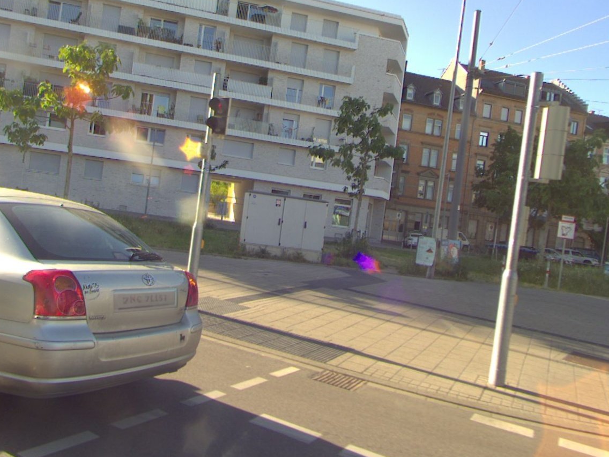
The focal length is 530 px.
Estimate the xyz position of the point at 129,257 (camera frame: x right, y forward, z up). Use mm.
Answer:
(-1264, 3719, -199)

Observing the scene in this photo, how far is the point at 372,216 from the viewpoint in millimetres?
49447

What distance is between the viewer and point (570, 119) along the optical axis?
624 centimetres

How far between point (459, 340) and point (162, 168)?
35.0 metres

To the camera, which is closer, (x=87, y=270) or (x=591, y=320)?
(x=87, y=270)

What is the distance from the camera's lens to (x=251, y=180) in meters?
42.4

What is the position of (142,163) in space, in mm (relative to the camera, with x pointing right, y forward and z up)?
(-12338, 39261, 4778)

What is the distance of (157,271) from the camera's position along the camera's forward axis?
12.0ft

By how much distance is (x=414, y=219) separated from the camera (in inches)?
2508

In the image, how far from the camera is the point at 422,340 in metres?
8.22

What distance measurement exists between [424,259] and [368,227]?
31961 mm

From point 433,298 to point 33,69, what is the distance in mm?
35737

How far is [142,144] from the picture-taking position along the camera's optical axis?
39.4 meters

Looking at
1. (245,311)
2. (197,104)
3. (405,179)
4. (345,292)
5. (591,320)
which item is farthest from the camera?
(405,179)

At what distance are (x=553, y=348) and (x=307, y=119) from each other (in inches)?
1413

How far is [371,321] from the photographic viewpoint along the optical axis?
9017 millimetres

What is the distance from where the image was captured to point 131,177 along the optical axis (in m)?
39.7

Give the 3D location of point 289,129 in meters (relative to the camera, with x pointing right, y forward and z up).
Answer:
(-1.24, 42.19, 7.62)

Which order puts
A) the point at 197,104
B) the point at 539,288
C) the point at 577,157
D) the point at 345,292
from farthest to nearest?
the point at 197,104
the point at 577,157
the point at 539,288
the point at 345,292

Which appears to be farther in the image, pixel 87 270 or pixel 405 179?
pixel 405 179

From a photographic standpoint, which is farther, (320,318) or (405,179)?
(405,179)

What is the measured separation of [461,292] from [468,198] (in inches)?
2097

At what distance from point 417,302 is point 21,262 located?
9.79m
